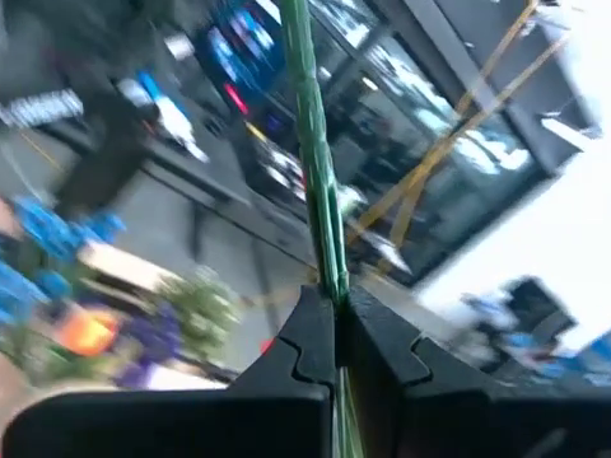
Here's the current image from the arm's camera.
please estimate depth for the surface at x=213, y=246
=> 2961 mm from the camera.
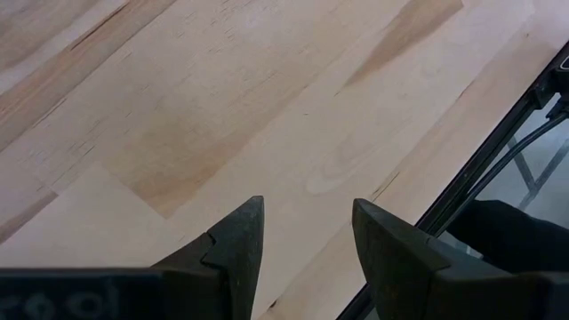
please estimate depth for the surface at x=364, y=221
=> 93 mm from the camera.
